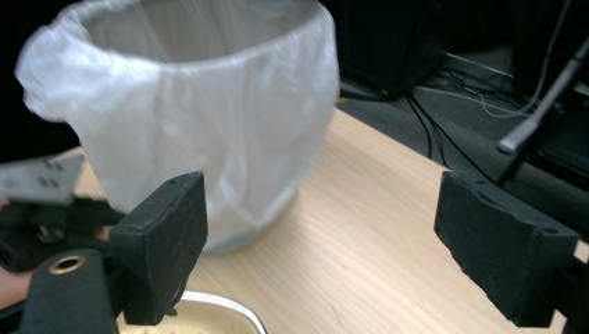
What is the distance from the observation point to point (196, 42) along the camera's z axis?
0.358 m

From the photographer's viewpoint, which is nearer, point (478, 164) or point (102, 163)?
point (102, 163)

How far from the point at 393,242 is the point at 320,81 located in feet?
0.767

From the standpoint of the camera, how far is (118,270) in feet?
0.203

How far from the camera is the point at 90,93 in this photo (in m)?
0.186

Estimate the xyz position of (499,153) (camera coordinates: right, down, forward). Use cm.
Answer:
(103.7, -7.0, 150.5)

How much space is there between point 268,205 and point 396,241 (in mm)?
182

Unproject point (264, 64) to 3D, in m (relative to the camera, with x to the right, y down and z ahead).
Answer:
(-0.020, -0.073, 0.212)

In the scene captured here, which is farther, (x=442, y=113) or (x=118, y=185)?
(x=442, y=113)

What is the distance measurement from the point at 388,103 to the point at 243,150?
67.73 inches

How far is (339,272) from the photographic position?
0.350 meters

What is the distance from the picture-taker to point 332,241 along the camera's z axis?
0.379m

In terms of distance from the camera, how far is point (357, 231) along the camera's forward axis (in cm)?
39.1

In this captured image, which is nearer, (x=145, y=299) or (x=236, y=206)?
(x=145, y=299)

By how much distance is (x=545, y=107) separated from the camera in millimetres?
1562

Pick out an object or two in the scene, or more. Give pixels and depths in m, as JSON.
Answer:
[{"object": "white bag", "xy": [209, 118], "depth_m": 0.211}]

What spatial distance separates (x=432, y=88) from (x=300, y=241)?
75.79 inches

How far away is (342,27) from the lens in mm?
1698
